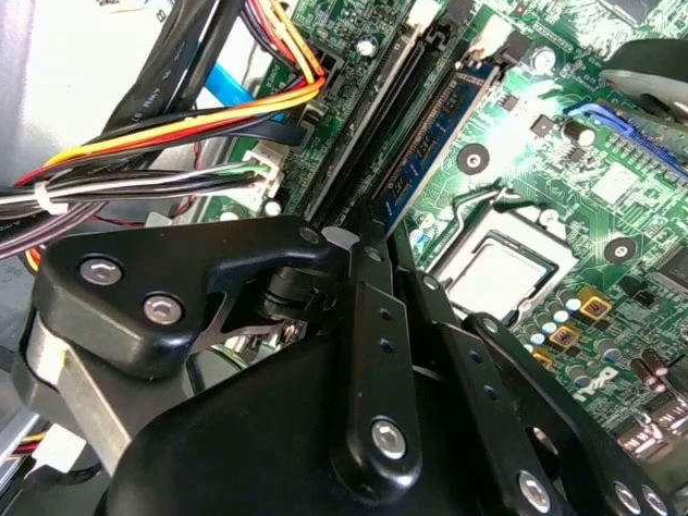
The 3D distance between pixel (130, 152) and pixel (570, 454) comes to one hundred twenty-eight millimetres.
Ranking pixel (303, 97) and pixel (570, 454) by depth, the farther comes out as pixel (303, 97).
By my estimate, pixel (119, 267) is seventy-six millimetres from the camera.
The vector from pixel (119, 267) to pixel (450, 121) has a length of one hundred one millimetres.
